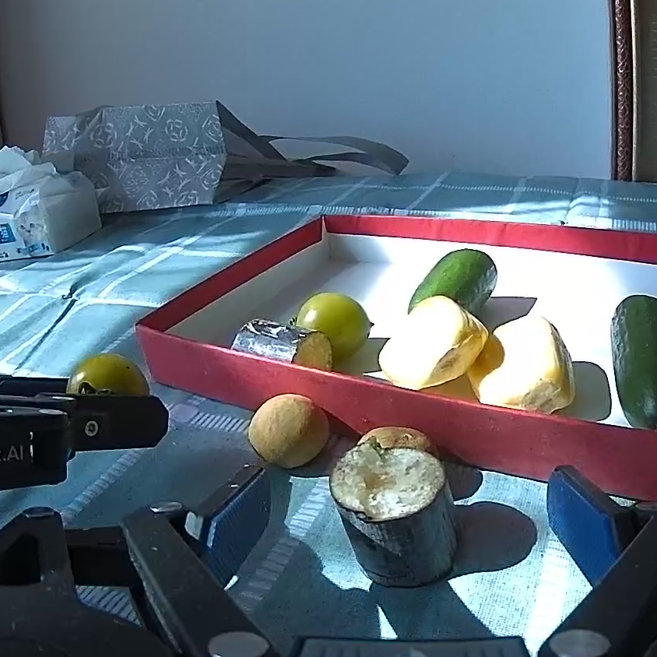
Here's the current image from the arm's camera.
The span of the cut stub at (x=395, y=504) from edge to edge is 3.2 cm.
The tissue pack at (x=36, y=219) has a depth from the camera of 51.4 cm.
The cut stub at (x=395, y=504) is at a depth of 16.2 cm.
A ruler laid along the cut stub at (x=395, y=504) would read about 4.8 cm.
